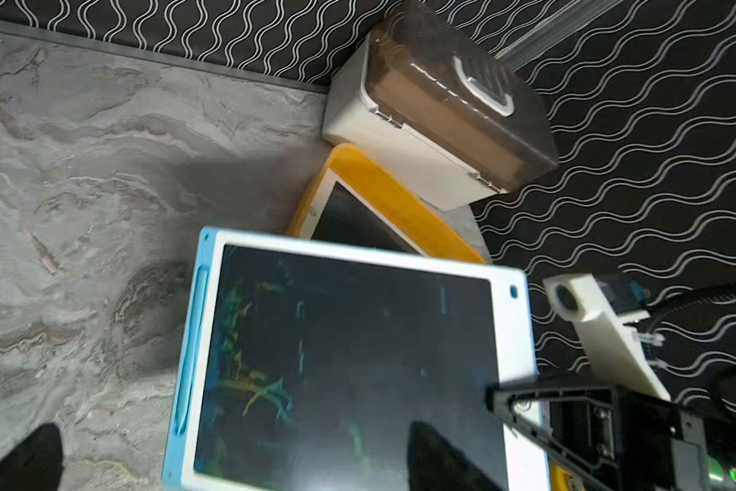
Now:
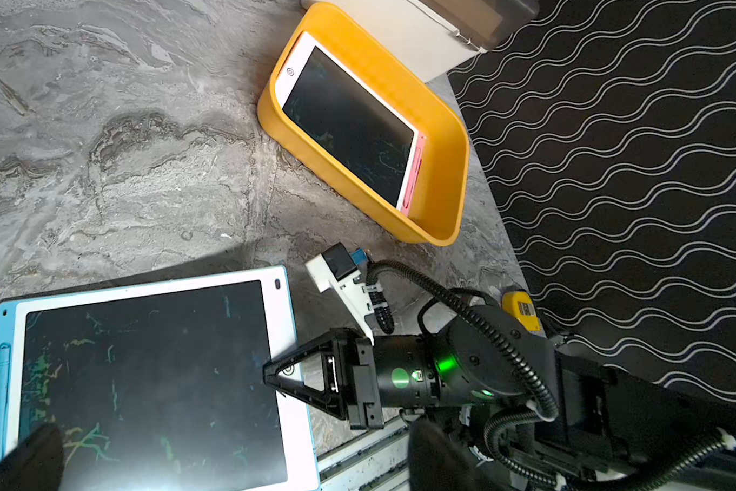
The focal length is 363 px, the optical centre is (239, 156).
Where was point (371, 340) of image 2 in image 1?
moved
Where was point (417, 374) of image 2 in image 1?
moved
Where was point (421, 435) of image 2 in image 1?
on the gripper
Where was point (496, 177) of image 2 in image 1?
hidden
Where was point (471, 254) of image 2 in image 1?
hidden
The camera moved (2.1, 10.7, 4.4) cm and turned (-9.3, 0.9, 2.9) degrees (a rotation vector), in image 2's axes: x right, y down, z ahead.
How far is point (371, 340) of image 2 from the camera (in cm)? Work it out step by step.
Match in image 1: it moved, so can't triangulate
Depth by eye: about 32.8 cm
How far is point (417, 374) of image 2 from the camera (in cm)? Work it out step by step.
Match in image 1: it moved, so can't triangulate
Depth by eye: about 30.6 cm
